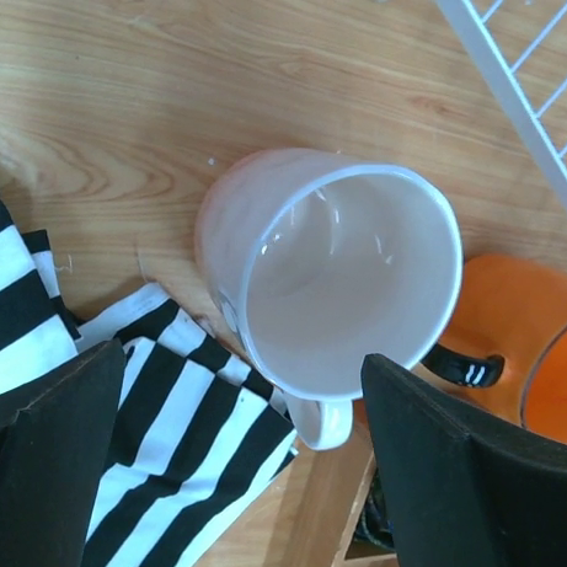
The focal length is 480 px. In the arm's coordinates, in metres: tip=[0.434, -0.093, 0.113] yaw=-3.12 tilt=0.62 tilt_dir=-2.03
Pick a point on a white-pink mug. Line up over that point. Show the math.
White-pink mug: at (335, 271)
Spot straight below the gripper: (218, 325)
Offset right in the picture ≈ 0.078 m
Offset up in the picture ≈ -0.001 m
Picture right, in the arm's axes = (cos(yaw), sin(yaw)) = (cos(-3.12), sin(-3.12)) = (-1.000, -0.022)
Picture up, in the arm's axes = (-sin(yaw), cos(yaw)) = (0.022, -1.000)
Move = offset right · picture right + offset up · picture up = 0.078 · (-1.000, -0.022) + (-0.001) · (0.022, -1.000) = (-0.078, -0.001) m
Goal = tip + move = (0.434, -0.093) + (-0.078, -0.001) = (0.356, -0.094) m
Distance to move = √((-0.078)² + (-0.001)²) = 0.078 m
Lined up to begin with (within 0.02 m)? 0.078 ≥ 0.02, so no
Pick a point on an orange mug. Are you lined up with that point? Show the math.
Orange mug: at (531, 357)
Spot straight below the gripper: (218, 325)
Offset right in the picture ≈ 0.146 m
Offset up in the picture ≈ -0.028 m
Picture right, in the arm's axes = (cos(yaw), sin(yaw)) = (cos(-3.12), sin(-3.12)) = (-1.000, -0.022)
Picture up, in the arm's axes = (-sin(yaw), cos(yaw)) = (0.022, -1.000)
Move = offset right · picture right + offset up · picture up = 0.146 · (-1.000, -0.022) + (-0.028) · (0.022, -1.000) = (-0.147, 0.025) m
Goal = tip + move = (0.434, -0.093) + (-0.147, 0.025) = (0.287, -0.068) m
Distance to move = √((-0.147)² + 0.025²) = 0.149 m
Lined up (within 0.02 m)? 0.149 ≥ 0.02, so no
